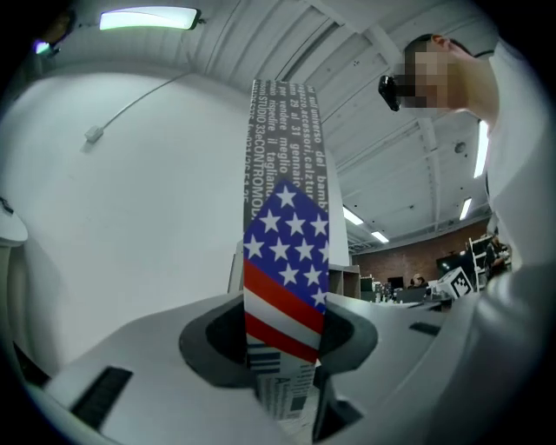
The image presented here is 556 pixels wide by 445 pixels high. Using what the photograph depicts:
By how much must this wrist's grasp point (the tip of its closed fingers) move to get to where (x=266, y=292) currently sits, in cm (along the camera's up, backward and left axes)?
(1.2, 3.7, 1.5)

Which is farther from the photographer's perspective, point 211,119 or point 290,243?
point 211,119

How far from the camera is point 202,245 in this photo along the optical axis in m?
0.51

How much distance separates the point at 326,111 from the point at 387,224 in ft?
12.29

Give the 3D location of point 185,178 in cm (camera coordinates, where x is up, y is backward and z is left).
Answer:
(21.7, -54.0, 44.4)

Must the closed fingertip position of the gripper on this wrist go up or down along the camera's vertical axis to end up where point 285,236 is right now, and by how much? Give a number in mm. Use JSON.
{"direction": "up", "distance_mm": 46}

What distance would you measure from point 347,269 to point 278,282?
0.93 m

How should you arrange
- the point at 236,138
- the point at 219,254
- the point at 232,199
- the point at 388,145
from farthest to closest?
the point at 388,145
the point at 236,138
the point at 232,199
the point at 219,254

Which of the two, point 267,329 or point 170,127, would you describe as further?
point 170,127

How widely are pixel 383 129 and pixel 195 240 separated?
7.444 feet

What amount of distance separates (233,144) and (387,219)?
162.46 inches

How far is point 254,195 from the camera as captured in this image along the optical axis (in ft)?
0.26

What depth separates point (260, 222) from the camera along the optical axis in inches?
2.99

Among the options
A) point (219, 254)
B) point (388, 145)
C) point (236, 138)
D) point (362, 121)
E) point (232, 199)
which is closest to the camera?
point (219, 254)

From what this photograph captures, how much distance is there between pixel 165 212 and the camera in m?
0.46

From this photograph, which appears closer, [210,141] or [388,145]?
[210,141]

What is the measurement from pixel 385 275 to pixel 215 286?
19.362 feet

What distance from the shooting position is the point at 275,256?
0.243 ft

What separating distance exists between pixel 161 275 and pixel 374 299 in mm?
3176

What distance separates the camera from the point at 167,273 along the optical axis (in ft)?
1.32

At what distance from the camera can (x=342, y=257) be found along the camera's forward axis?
1043 millimetres

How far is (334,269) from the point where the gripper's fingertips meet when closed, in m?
0.75

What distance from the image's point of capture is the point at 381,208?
8.856ft

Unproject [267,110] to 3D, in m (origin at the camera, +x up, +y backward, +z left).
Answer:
(0.087, -0.082, 0.008)

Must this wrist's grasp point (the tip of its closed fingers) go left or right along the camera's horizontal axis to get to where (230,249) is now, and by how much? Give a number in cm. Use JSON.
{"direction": "left", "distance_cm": 22.2}

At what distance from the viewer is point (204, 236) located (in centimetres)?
52.5

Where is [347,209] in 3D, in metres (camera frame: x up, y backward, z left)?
(0.268, -2.247, -1.297)
